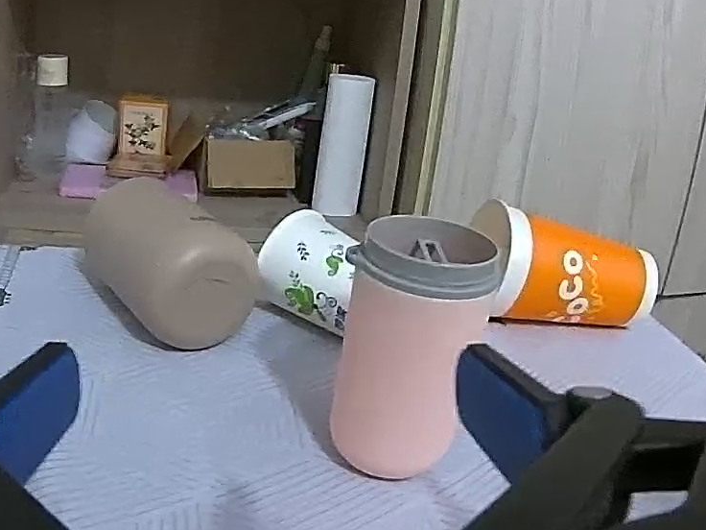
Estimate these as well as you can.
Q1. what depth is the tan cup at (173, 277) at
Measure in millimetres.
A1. I'd estimate 382 millimetres.

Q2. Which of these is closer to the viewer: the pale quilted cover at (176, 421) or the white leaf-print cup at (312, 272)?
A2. the pale quilted cover

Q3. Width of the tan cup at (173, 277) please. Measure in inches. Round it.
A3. 3 inches wide.

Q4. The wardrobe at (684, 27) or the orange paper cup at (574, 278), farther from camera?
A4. The wardrobe is further away.

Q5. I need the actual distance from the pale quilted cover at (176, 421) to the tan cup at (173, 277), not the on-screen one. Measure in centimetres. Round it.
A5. approx 8 centimetres

